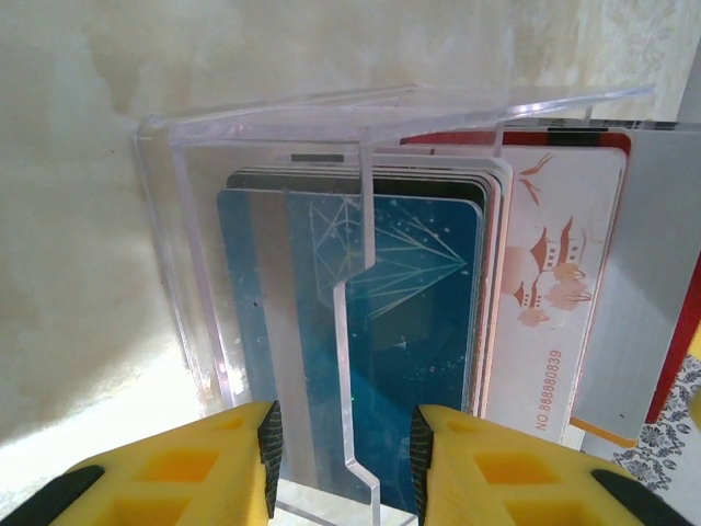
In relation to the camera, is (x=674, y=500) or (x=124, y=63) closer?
(x=124, y=63)

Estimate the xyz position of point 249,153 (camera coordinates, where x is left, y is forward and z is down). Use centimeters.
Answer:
(2.0, 9.4, -2.5)

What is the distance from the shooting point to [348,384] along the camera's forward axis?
94 mm

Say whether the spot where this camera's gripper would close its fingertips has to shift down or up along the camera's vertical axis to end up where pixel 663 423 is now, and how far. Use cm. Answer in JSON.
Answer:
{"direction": "down", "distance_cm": 17.5}

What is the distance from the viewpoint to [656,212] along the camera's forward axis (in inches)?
3.97

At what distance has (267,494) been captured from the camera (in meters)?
0.083

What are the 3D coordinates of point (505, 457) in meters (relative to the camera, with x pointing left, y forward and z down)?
(-0.027, 0.071, 0.032)

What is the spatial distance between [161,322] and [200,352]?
1.4 cm

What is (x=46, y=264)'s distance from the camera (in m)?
0.080

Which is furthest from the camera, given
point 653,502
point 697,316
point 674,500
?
point 674,500

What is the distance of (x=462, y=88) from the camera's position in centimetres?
16.1

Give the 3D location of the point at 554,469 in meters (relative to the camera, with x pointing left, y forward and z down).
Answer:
(-0.032, 0.064, 0.030)

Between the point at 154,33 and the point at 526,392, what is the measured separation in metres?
0.121

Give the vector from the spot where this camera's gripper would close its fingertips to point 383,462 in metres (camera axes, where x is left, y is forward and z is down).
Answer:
(-0.008, 0.005, 0.011)

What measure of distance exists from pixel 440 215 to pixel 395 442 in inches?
2.15

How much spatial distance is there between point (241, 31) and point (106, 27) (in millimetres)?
29

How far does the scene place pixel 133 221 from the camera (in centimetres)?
9.0

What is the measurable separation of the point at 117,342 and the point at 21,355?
1.7 cm

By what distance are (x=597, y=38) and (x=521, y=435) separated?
0.863 feet

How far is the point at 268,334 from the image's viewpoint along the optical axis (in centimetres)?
10.3

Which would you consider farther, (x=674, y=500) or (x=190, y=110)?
(x=674, y=500)

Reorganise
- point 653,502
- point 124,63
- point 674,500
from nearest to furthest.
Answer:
point 653,502 < point 124,63 < point 674,500

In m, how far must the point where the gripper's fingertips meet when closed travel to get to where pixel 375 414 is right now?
0.008

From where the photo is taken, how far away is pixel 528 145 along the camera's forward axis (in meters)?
0.096

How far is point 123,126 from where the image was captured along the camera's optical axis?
83mm

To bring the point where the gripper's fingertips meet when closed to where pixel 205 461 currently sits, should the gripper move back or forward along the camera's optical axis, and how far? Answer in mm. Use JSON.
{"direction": "back", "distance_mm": 23}

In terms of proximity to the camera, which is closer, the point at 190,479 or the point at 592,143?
the point at 190,479
